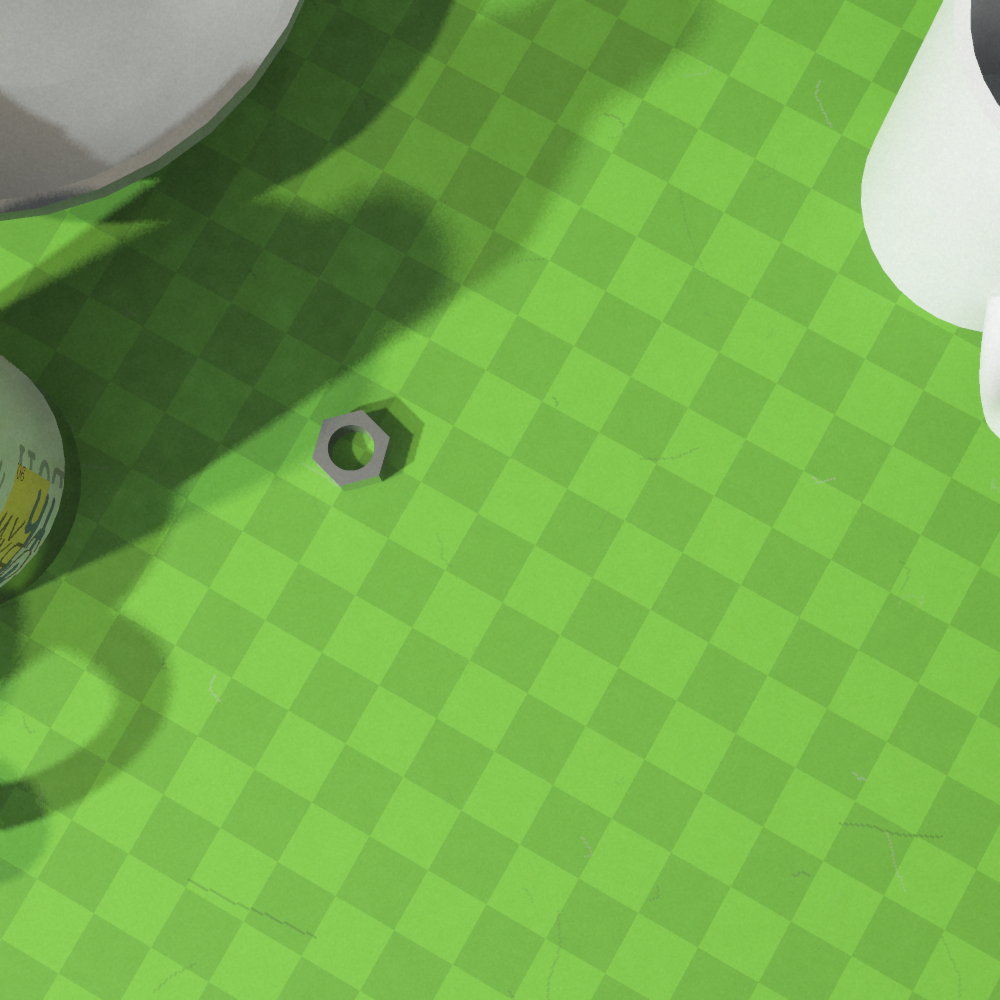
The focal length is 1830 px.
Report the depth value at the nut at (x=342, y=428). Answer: 42.4 cm.
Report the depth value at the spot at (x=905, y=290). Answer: 43.0 cm.
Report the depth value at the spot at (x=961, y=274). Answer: 39.8 cm.
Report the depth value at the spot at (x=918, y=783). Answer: 41.4 cm.
